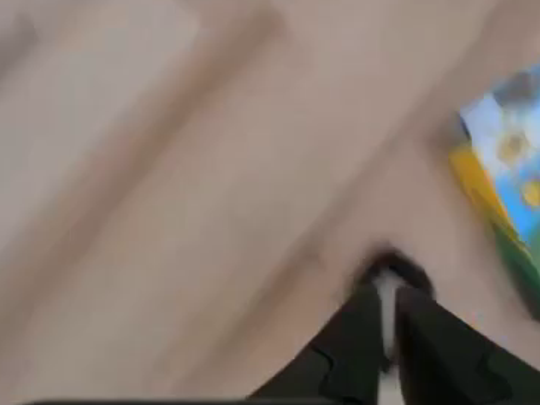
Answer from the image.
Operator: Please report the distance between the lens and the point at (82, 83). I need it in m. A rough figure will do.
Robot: 0.22 m.
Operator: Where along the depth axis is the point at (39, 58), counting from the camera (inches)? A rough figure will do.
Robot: 8 in.
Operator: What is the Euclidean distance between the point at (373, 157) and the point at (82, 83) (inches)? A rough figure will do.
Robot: 5 in.
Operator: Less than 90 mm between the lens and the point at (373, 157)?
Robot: No.
